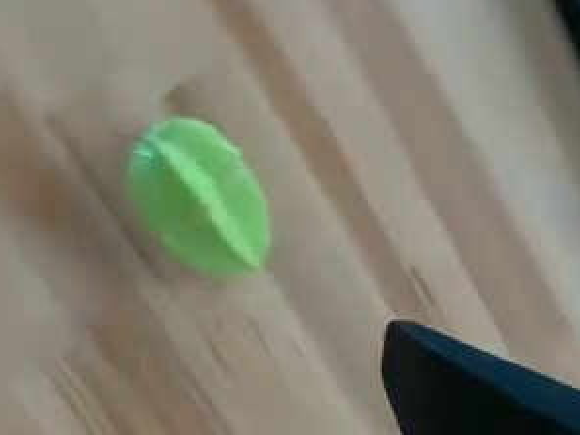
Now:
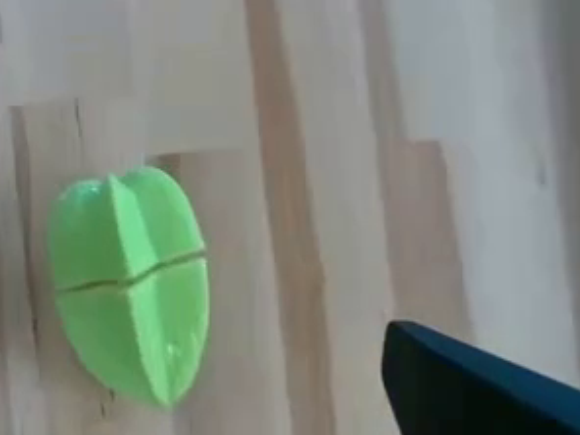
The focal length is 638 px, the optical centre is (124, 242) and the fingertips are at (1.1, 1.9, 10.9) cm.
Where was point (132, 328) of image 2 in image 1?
[221, 235]
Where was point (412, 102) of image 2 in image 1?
out of view
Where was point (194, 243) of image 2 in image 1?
[231, 154]
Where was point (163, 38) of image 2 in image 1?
[126, 4]
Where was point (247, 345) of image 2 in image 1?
[292, 194]
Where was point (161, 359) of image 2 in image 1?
[247, 242]
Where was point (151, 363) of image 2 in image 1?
[242, 248]
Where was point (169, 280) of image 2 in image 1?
[229, 190]
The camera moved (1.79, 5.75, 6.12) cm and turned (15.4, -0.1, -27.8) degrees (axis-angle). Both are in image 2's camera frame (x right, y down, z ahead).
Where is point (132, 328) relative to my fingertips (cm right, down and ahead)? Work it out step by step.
In image 1: (221, 235)
Lens distortion: small
Without the rotation = (221, 235) rotated by (-15.4, 0.1, 27.8) degrees = (176, 453)
Parallax in y = 453 - 328 = 125 px
Pixels from centre = 453 - 242 = 211 px
Depth = (focal length * move down - pixels from centre * move ahead) / parallax = (638 * 5.75 - 211 * 6.12) / 125 = (3668.5 - 1291.32) / 125 = 2377.18 / 125 = 19.0 cm
Right of the camera = (x - centre x) * depth / focal length = (132 - 124) * 19.0 / 638 = 0.2 cm
Down from the camera = (y - centre y) * depth / focal length = (328 - 242) * 19.0 / 638 = 2.6 cm
From the fingertips = (right, down, depth) - fingertips = (0.2, 2.6, 19.0) - (1.1, 1.9, 10.9) = (-0.9, 0.7, 8.1) cm
Between the fingers? no
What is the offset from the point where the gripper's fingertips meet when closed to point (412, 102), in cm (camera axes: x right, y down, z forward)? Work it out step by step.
In image 1: out of view, so can't triangulate
Estimated depth: about 24.2 cm
Right of the camera = (x - centre x) * depth / focal length = (412 - 124) * 24.2 / 638 = 10.9 cm
Down from the camera = (y - centre y) * depth / focal length = (102 - 242) * 24.2 / 638 = -5.3 cm
From the fingertips = (right, down, depth) - fingertips = (10.9, -5.3, 24.2) - (1.1, 1.9, 10.9) = (9.8, -7.2, 13.3) cm
Between the fingers? no
